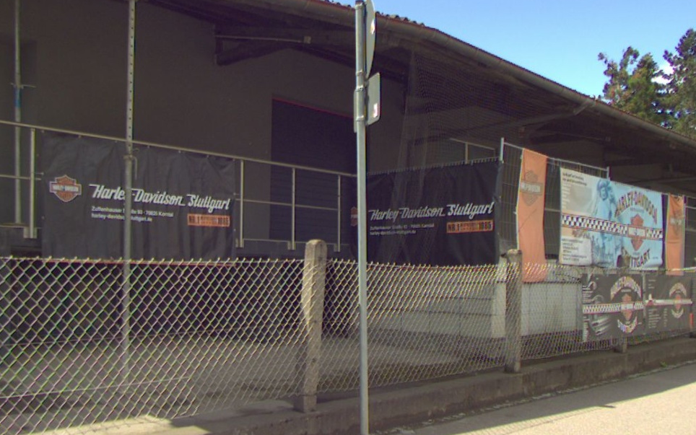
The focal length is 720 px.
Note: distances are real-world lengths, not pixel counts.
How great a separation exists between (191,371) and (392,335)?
4038mm

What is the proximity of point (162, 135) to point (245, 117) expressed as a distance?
170 cm

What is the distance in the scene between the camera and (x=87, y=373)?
706cm

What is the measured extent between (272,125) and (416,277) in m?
3.89

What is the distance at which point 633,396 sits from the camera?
8.10 m

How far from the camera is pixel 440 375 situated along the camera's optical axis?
7.83 m

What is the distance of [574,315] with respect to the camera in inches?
447

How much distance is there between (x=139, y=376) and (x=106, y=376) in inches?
14.5

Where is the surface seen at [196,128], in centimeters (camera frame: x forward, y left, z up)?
(1112, 240, 135)

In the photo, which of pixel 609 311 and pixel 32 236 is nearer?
pixel 32 236

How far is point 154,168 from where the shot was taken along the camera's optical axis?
854 cm

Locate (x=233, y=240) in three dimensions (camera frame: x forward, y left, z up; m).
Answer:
(9.44, 1.53, -0.29)

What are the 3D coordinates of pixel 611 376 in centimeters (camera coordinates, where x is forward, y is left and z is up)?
(934, -323, -192)

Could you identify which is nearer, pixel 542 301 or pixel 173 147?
pixel 173 147

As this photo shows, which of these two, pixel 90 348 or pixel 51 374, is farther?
pixel 90 348

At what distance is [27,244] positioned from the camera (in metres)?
7.32

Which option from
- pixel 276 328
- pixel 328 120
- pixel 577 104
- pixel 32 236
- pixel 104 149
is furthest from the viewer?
pixel 328 120

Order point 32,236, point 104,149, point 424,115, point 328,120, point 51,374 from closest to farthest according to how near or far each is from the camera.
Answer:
point 51,374 < point 32,236 < point 104,149 < point 328,120 < point 424,115

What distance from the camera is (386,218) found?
10.5 metres

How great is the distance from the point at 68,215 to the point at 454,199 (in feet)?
17.0

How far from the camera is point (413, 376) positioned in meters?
7.45

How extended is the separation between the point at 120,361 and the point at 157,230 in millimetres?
1598

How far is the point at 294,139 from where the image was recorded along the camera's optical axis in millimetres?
13242
